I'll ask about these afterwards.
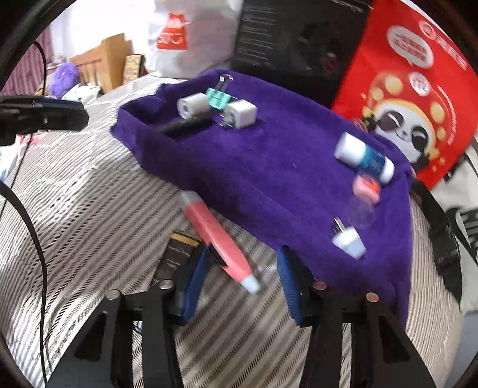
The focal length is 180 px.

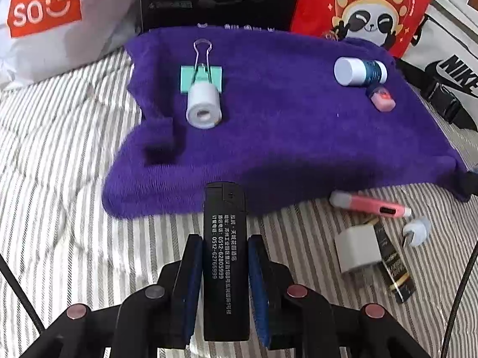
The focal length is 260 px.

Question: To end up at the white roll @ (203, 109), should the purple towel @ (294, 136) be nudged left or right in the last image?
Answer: left

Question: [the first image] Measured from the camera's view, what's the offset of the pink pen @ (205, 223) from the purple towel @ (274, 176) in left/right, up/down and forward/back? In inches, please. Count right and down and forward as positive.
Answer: [-2.2, +1.5, -1.9]

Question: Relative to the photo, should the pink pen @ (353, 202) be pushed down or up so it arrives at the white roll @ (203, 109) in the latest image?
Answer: up

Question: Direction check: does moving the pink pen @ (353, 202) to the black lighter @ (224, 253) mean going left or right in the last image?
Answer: left

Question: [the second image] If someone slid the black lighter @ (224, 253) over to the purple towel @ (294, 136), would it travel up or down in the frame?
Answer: up

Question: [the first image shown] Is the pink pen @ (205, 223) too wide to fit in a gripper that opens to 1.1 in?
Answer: No.

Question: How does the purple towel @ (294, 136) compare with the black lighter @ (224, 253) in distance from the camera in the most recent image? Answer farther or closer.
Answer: farther

